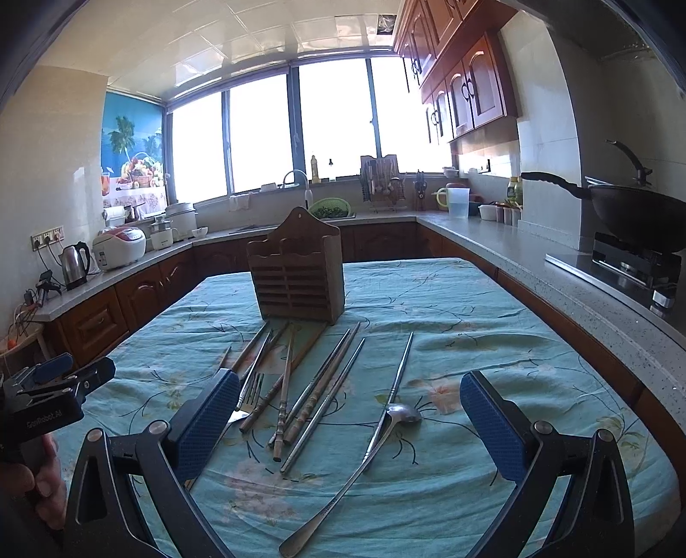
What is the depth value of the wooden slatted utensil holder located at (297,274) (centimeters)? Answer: 40.1 cm
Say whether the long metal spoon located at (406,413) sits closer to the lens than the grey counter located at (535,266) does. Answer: yep
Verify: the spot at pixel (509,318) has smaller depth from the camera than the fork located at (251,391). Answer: nope
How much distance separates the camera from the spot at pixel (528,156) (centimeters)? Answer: 69.4 cm
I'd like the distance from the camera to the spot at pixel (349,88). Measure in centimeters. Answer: 171.7 cm
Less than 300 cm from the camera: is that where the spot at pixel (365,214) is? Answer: yep
